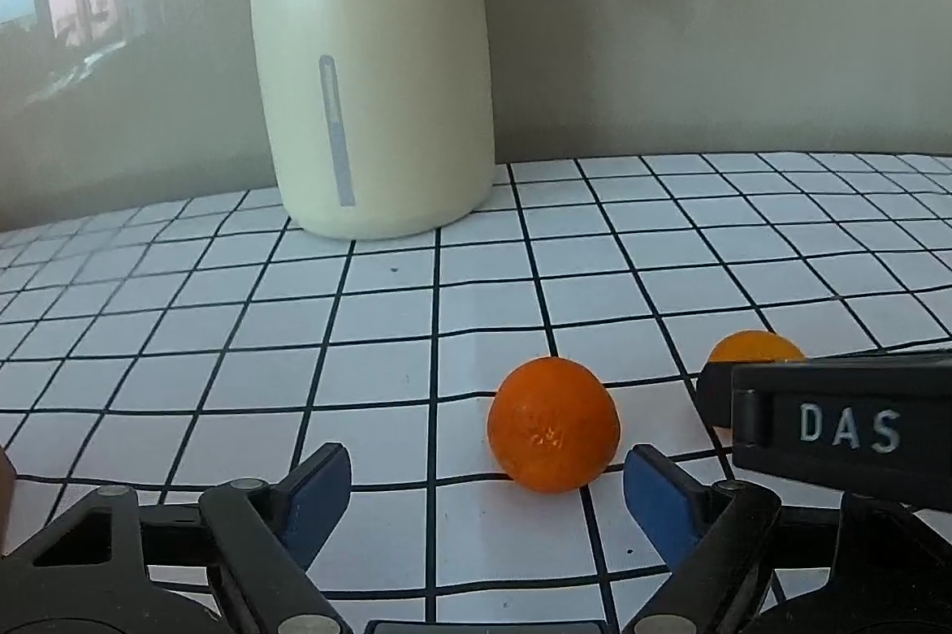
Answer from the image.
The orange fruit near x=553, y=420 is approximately 0.04 metres in width.
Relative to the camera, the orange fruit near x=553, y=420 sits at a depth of 0.16 metres.
